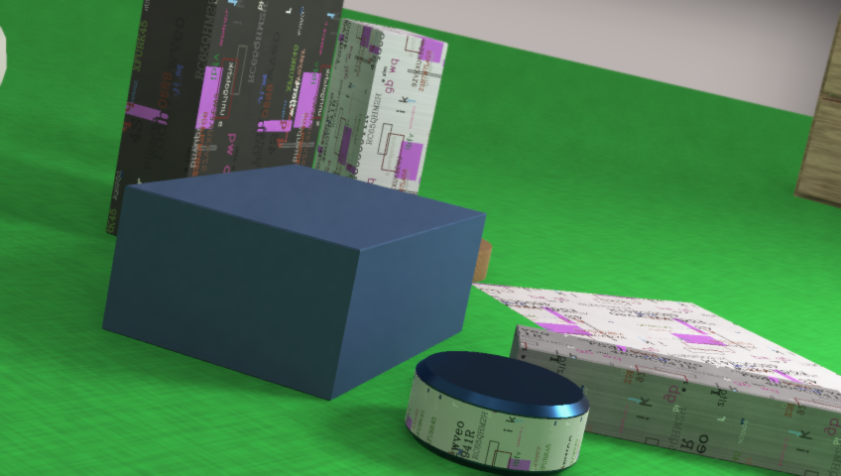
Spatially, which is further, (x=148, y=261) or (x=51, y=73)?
(x=51, y=73)

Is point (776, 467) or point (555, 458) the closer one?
point (555, 458)

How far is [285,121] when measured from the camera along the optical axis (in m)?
1.00

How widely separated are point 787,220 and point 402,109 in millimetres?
879

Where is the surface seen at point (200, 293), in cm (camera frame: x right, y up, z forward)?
(-11.2, -2.8, 69.9)

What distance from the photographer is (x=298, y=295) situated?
68.0 centimetres

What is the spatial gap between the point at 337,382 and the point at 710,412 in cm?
19.4

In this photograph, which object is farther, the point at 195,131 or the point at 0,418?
the point at 195,131

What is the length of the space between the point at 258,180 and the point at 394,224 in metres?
0.10

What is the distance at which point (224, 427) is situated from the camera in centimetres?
61.4

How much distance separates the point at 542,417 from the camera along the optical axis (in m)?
0.62

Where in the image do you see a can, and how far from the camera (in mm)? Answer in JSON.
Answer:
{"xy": [496, 414], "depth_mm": 617}

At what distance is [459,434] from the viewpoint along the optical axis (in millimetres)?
623

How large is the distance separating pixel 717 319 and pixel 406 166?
0.28 metres

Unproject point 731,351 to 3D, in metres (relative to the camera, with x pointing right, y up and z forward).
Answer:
(0.220, -0.080, 0.974)

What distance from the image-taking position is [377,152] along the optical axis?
1101mm

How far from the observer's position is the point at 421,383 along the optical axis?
641mm

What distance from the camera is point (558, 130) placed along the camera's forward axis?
246.1 centimetres
